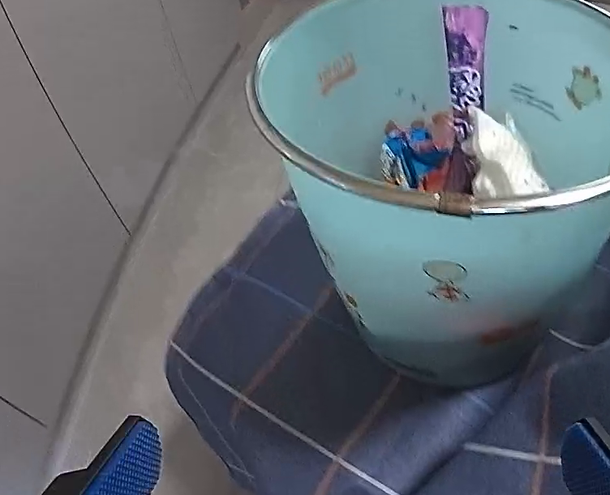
How far back from the lens is the surface at (544, 435), in inches?

8.6

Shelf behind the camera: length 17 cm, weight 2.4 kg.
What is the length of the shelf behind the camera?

The shelf behind the camera is 17 cm long.

how far away is the long purple wrapper at pixel (463, 58) from the camera in this shot
Answer in inches.

11.4

Depth-wise, the blue wrapper at pixel (406, 151) or the crumpled white tissue at pixel (509, 160): which comes first?

crumpled white tissue

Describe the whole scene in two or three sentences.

A pale teal bin with small printed pictures and a shiny metallic-looking rim stands on a dark blue-grey cloth with white and brownish lines. Inside it are colourful wrappers and something white and crumpled. Plain grey panels run along the left, and two blue-padded gripper tips show at the bottom corners.

how far apart the crumpled white tissue at pixel (509, 160) and the long purple wrapper at pixel (463, 58)
Answer in inches.

3.2

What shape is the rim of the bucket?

Round, like a ring

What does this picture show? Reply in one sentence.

It shows a light teal bucket with some wrappers and a crumpled white item inside, standing on a dark checked cloth.

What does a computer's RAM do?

RAM temporarily holds the data and programs that the computer is currently using.

